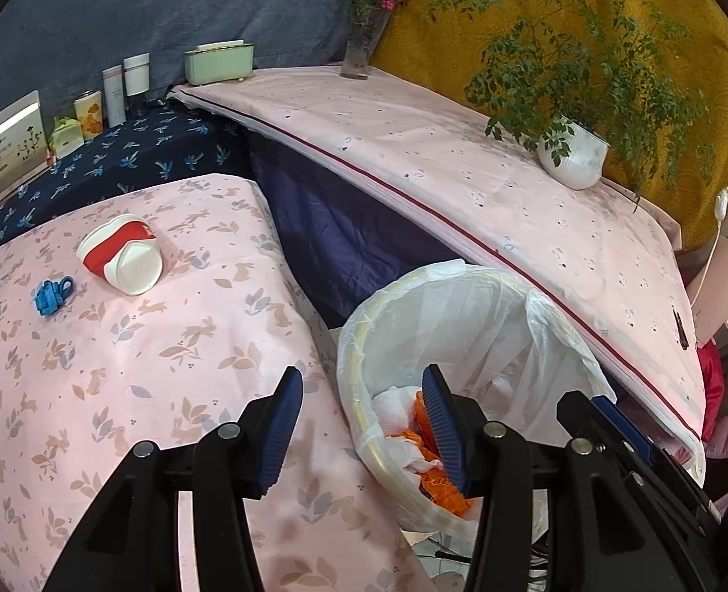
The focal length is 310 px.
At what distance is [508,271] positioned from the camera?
0.971 ft

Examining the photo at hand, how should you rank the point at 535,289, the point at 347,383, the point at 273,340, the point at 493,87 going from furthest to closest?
the point at 493,87 → the point at 535,289 → the point at 273,340 → the point at 347,383

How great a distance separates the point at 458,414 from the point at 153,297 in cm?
25.9

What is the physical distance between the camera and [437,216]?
33.3cm

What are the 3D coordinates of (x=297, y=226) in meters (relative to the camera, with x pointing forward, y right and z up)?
(0.764, -0.173, 0.180)

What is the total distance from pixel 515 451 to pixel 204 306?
23.9cm

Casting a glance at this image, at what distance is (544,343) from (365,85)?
85.5cm

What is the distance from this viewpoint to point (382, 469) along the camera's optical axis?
162 millimetres

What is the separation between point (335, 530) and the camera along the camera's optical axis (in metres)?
0.142

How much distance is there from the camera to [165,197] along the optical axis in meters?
0.318

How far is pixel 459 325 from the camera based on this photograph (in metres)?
0.343

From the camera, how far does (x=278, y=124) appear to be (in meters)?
0.432

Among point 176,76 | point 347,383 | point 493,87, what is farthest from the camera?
point 176,76

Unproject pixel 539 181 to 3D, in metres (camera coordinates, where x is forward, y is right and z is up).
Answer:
(0.486, 0.338, 0.218)

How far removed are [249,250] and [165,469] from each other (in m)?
0.239

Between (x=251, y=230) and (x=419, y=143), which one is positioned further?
(x=419, y=143)

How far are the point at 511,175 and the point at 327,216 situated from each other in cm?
41.1

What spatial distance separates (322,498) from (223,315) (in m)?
0.156

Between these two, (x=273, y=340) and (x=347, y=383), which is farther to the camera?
(x=273, y=340)

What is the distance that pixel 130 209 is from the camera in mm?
291

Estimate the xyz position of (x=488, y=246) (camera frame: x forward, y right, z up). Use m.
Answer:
(0.310, 0.135, 0.054)

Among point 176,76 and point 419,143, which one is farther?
point 176,76

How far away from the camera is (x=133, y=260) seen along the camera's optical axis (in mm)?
203
